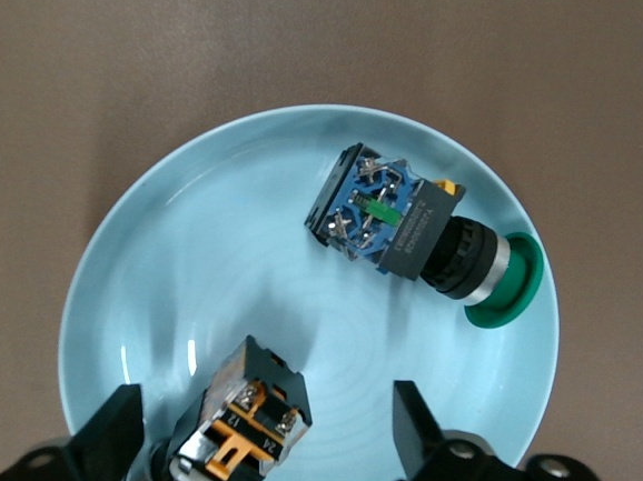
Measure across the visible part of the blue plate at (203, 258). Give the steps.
True span: about 17.6 cm
Edge pixels: (68, 298), (555, 298)
Span in pixels = 555 - 68 = 487 px
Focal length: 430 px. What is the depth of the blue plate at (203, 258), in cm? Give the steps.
Distance = focal length * true span / span in pixels = 430 * 17.6 / 487 = 15.5 cm
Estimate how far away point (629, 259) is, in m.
0.188
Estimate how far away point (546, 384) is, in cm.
17.0
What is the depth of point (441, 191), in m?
0.142
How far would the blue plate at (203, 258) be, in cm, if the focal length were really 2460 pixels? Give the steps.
Distance = focal length * true span / span in pixels = 2460 * 17.6 / 487 = 88.9 cm
